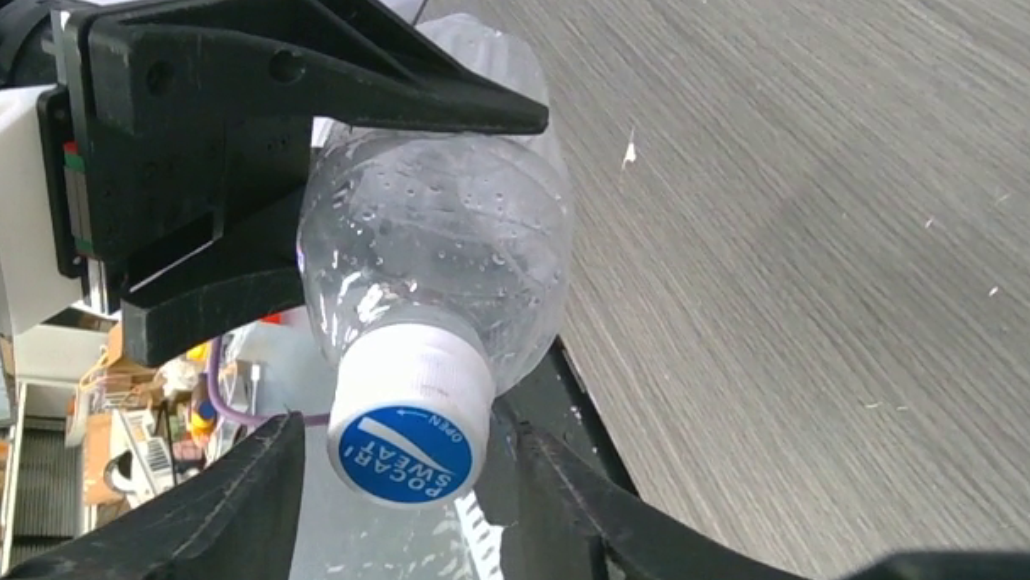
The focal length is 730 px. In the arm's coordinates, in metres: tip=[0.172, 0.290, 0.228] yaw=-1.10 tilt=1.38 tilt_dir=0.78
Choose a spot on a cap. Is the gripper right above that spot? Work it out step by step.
Cap: at (409, 424)
Spot straight below the gripper: (920, 505)
Gap right in the image ≈ 0.021 m, ignoring height (the point only appears left of the landing spot because of the viewpoint)
Gap up in the image ≈ -0.004 m
Image right, in the arm's axes = (cos(yaw), sin(yaw)) = (cos(-1.10), sin(-1.10)) = (0.454, -0.891)
Image up, in the arm's axes = (-sin(yaw), cos(yaw)) = (0.891, 0.454)
Move = gap right * image right + gap up * image up = 0.021 * (0.454, -0.891) + (-0.004) * (0.891, 0.454) = (0.006, -0.021) m
New position = tip + move = (0.172, 0.290) + (0.006, -0.021) = (0.178, 0.269) m
Distance to move = sqrt(0.006^2 + (-0.021)^2) = 0.022 m
Lined up (within 0.02 m)? 0.022 >= 0.02, so no
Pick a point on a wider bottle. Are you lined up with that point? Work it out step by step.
Wider bottle: at (434, 236)
Spot straight below the gripper: (920, 505)
Gap right in the image ≈ 0.009 m, ignoring height (the point only appears left of the landing spot because of the viewpoint)
Gap up in the image ≈ 0.040 m
Image right, in the arm's axes = (cos(yaw), sin(yaw)) = (cos(-1.10), sin(-1.10)) = (0.454, -0.891)
Image up, in the arm's axes = (-sin(yaw), cos(yaw)) = (0.891, 0.454)
Move = gap right * image right + gap up * image up = 0.009 * (0.454, -0.891) + 0.040 * (0.891, 0.454) = (0.040, 0.010) m
New position = tip + move = (0.172, 0.290) + (0.040, 0.010) = (0.212, 0.300) m
Distance to move = sqrt(0.040^2 + 0.010^2) = 0.041 m
Lined up (within 0.02 m)? 0.041 >= 0.02, so no
